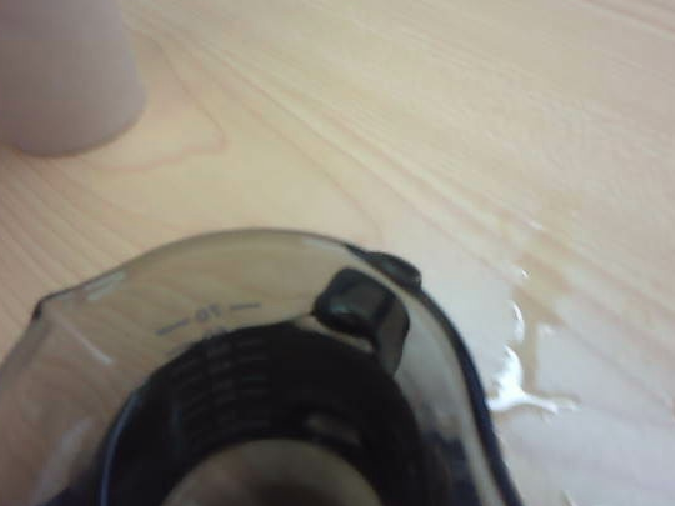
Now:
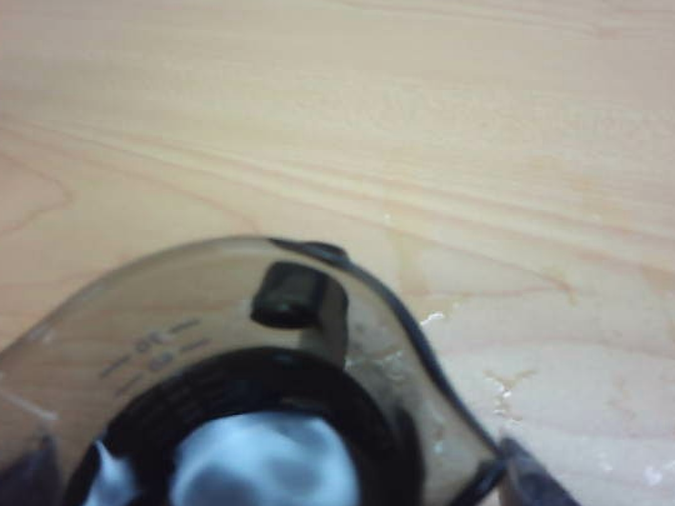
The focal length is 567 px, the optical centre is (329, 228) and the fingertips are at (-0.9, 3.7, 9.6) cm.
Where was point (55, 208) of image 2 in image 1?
[208, 151]
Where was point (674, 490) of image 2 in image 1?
out of view
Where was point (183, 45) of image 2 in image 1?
out of view
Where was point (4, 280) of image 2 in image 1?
[145, 212]
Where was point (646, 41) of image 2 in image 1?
out of view
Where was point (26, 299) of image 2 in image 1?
[155, 236]
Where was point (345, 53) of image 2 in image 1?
[543, 54]
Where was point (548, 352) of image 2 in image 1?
[643, 502]
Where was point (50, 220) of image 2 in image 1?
[200, 163]
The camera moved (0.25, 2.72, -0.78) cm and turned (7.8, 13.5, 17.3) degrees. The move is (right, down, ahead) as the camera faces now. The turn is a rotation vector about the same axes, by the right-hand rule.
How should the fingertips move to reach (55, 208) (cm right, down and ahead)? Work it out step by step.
Match in image 1: (208, 151)
Lens distortion: small
Corrected for the turn = (208, 151) rotated by (-7.8, -13.5, -17.3) degrees = (53, 288)
Disparity in y = 288 - 208 = 80 px
Pixels from centre = 288 - 228 = 60 px
Depth = (focal length × move down - pixels from centre × move ahead) / disparity = (567 × 2.72 - 60 × (-0.78)) / 80 = (1542.24 - (-46.8)) / 80 = 1589.04 / 80 = 19.9 cm
Right of the camera = (x - centre x) × depth / focal length = (55 - 329) × 19.9 / 567 = -9.6 cm
Down from the camera = (y - centre y) × depth / focal length = (208 - 228) × 19.9 / 567 = -0.7 cm
Offset = (right, down, depth) - fingertips = (-9.6, -0.7, 19.9) - (-0.9, 3.7, 9.6) = (-8.7, -4.4, 10.3) cm
Between the fingers? no
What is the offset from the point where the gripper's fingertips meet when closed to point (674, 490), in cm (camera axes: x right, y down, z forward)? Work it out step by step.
Match in image 1: out of view, so can't triangulate
Depth ≈ 11.0 cm
Right of the camera = (x - centre x) × depth / focal length = (674 - 329) × 11.0 / 567 = 6.7 cm
Down from the camera = (y - centre y) × depth / focal length = (490 - 228) × 11.0 / 567 = 5.1 cm
Offset = (right, down, depth) - fingertips = (6.7, 5.1, 11.0) - (-0.9, 3.7, 9.6) = (7.6, 1.4, 1.4) cm
Between the fingers? no
